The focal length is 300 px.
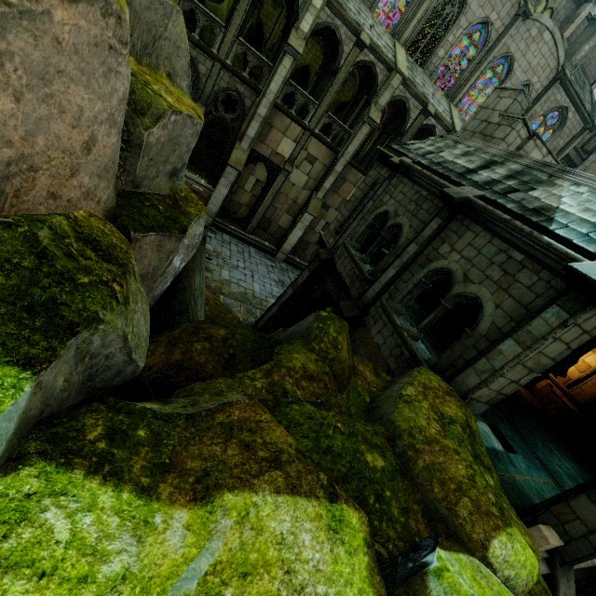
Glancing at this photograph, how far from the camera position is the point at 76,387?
6.66 feet

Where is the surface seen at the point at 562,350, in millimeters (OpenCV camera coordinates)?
(4786, 950, 5383)

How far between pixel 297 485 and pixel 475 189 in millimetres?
8373

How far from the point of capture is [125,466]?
1.70m

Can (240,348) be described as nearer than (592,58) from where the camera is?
Yes

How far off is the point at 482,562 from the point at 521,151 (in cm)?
1346

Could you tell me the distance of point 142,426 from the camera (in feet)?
6.21

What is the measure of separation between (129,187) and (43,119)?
5.00 ft

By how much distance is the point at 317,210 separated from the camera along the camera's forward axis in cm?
2125

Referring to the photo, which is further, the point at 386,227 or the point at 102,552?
the point at 386,227

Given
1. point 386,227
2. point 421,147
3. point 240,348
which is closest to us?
point 240,348

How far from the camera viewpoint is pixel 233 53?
16.0 m

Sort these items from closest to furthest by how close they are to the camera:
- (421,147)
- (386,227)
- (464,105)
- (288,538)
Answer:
(288,538), (386,227), (421,147), (464,105)

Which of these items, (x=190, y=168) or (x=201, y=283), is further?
(x=190, y=168)

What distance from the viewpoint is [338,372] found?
5035 mm

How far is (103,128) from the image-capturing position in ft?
10.4

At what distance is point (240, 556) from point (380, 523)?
82.4 inches

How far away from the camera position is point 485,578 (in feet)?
9.14

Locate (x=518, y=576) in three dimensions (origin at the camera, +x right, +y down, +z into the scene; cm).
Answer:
(241, 305, 326)

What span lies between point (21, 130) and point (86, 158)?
660 mm

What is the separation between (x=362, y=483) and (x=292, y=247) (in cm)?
2031

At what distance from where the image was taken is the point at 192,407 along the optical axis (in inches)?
94.4

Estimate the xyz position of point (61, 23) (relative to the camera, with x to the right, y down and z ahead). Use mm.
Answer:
(-1888, -2193, 2383)
